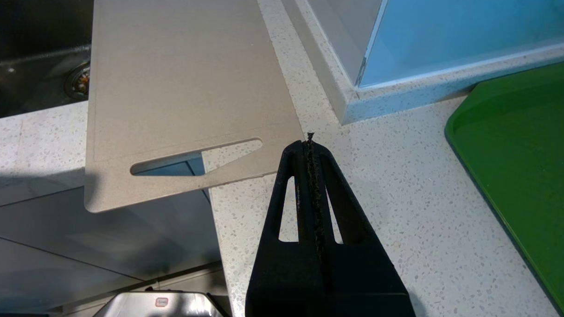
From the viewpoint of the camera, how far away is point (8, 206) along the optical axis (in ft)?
1.265

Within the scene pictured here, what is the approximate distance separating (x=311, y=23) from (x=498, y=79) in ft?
0.807

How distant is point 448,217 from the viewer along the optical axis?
0.315 meters

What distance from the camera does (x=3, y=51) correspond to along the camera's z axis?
2.256 feet

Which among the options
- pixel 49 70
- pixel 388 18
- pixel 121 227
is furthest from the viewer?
pixel 49 70

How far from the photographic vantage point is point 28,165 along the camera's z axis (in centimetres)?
34.5

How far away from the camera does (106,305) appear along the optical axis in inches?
33.58

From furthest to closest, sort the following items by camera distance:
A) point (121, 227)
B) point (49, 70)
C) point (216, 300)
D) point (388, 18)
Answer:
1. point (216, 300)
2. point (49, 70)
3. point (121, 227)
4. point (388, 18)

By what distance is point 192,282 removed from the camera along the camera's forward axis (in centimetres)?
110.6

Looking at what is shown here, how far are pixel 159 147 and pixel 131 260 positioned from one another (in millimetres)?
555

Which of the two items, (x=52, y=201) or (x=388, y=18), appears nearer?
(x=388, y=18)

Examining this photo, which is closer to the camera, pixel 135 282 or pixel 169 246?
pixel 169 246

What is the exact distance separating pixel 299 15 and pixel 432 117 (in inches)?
8.72

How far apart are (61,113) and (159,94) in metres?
0.128

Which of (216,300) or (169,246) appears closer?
(169,246)

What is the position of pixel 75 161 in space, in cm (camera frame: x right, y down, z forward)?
(-24.3, 0.4, 34.6)

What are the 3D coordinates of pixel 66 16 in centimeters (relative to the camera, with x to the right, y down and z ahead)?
(-48.3, -31.7, 66.2)

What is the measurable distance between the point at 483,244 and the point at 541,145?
0.534ft

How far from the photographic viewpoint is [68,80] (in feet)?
2.255

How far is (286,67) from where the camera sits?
16.23 inches

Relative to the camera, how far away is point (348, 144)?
0.359m

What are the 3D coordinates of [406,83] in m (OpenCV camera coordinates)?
(0.145, -0.088, 0.353)

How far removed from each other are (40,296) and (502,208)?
1.093 metres
